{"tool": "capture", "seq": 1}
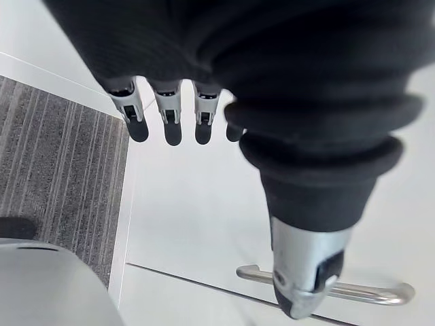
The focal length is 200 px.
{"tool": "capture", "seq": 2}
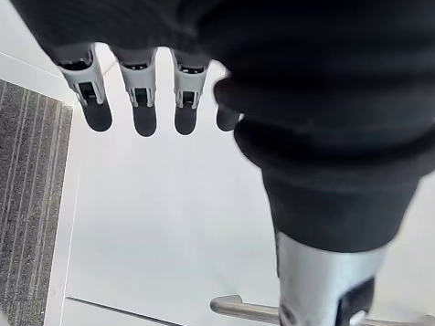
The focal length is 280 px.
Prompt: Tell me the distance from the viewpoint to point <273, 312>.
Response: ~191 mm

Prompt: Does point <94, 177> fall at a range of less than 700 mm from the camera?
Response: yes

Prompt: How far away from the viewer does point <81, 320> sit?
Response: ~471 mm

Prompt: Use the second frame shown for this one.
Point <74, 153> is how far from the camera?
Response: ~615 mm

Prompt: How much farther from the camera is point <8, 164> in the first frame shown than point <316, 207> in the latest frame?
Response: 372 mm

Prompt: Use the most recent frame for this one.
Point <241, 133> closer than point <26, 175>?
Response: yes

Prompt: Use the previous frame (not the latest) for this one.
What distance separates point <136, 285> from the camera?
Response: ~485 mm

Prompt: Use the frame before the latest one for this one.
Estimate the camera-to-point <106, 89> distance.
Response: ~113 mm

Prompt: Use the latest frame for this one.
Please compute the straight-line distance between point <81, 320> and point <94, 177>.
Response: ~262 mm

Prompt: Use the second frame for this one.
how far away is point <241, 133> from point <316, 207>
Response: ~25 mm

